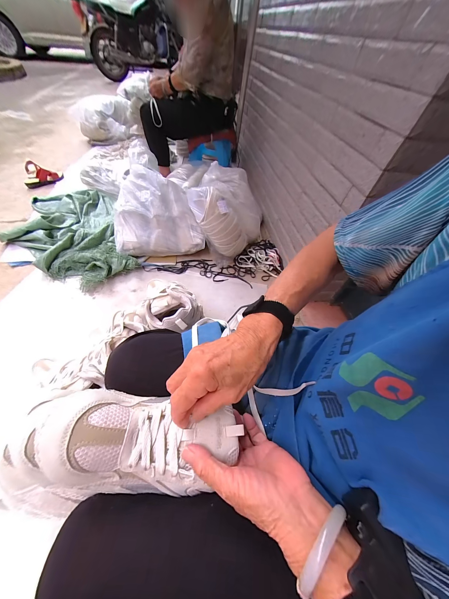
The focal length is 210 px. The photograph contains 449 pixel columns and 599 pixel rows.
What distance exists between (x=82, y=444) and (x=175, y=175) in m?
1.436

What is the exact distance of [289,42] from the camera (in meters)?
0.914

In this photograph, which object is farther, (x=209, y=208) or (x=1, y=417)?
(x=209, y=208)

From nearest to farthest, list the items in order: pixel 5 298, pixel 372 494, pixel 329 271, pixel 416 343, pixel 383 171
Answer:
pixel 416 343 → pixel 372 494 → pixel 329 271 → pixel 383 171 → pixel 5 298

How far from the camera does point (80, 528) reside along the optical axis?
19.2 cm

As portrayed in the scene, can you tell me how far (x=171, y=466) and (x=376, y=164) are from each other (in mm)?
730

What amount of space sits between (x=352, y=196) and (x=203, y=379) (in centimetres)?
68.0

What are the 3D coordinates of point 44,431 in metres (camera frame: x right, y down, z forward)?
(-0.163, 0.120, 0.190)

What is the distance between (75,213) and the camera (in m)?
1.173

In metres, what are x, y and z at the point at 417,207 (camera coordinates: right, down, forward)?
(0.192, -0.092, 0.208)

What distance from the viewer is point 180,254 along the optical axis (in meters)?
1.055

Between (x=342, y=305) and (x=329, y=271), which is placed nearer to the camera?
(x=329, y=271)

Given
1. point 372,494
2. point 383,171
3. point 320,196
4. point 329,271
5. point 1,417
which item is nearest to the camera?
point 372,494

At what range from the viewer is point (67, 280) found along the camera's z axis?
918mm

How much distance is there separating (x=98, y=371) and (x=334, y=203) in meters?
0.852

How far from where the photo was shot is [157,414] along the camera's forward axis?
0.233 meters

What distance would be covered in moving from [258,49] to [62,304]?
195.3 centimetres

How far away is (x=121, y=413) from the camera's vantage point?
0.723ft

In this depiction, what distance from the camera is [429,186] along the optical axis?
0.204 m

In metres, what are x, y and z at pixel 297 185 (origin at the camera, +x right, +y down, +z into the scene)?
(0.316, -0.494, 0.910)

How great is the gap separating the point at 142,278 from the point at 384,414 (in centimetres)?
94.5

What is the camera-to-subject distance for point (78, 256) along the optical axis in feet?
3.058
